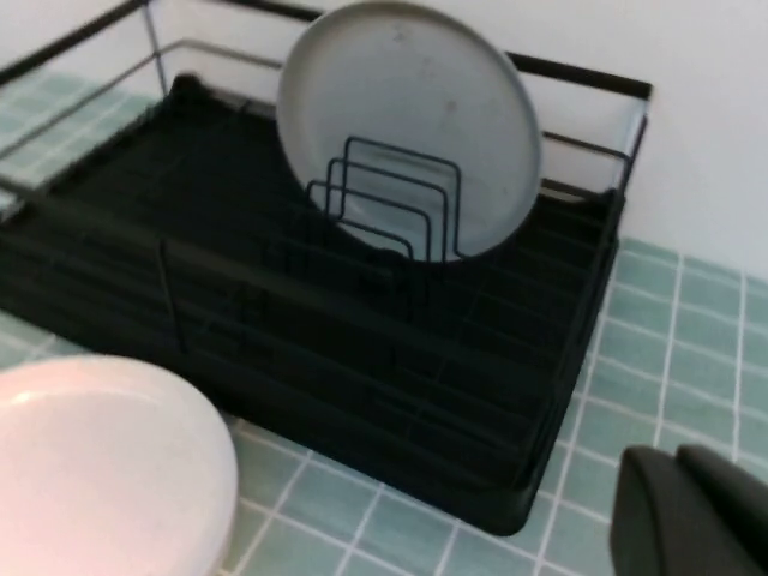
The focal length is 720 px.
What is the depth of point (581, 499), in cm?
40.0
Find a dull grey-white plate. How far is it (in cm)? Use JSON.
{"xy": [409, 120], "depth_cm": 51.8}
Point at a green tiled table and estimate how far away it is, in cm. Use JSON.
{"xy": [672, 336], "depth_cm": 48.8}
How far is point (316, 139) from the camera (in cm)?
55.2
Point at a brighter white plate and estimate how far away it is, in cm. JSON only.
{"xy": [102, 462], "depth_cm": 38.3}
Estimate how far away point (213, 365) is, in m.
0.433
